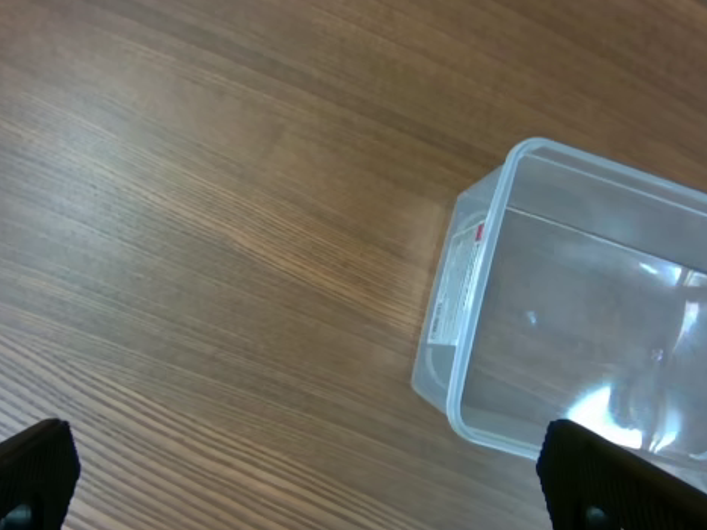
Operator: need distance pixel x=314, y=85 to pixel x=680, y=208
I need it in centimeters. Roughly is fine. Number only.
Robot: 26
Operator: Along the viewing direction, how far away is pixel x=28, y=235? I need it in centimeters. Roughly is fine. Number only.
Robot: 32
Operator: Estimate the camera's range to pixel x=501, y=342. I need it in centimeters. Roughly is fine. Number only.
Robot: 39
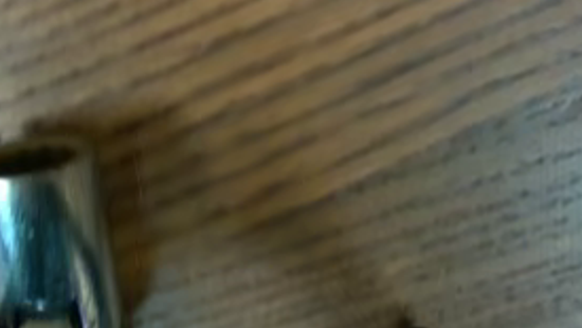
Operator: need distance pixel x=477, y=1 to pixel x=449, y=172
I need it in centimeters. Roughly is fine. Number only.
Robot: 2
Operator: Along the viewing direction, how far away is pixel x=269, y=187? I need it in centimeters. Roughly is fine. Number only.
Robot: 9
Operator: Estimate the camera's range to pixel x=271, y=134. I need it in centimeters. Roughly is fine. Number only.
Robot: 9
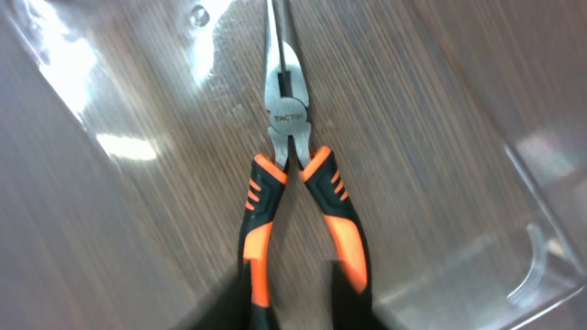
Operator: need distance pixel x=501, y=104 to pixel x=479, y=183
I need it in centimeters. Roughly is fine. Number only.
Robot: 4
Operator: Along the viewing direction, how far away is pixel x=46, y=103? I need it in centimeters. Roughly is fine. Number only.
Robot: 15
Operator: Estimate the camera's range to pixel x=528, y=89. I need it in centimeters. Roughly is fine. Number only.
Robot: 13
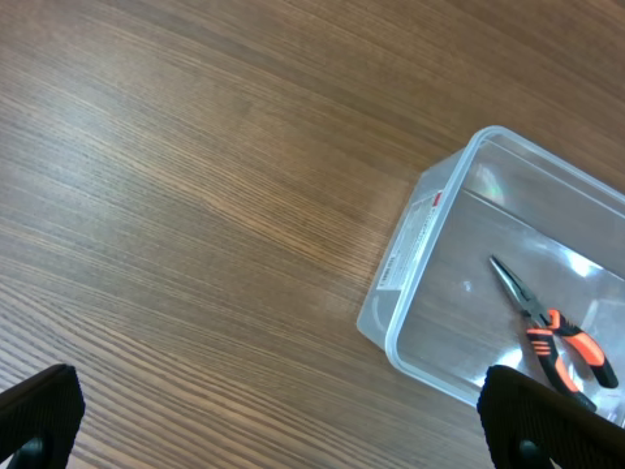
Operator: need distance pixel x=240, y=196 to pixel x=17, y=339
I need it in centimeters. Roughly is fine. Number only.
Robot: 21
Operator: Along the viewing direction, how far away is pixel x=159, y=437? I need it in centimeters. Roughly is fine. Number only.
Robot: 33
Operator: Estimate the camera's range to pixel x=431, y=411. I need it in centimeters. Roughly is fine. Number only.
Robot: 38
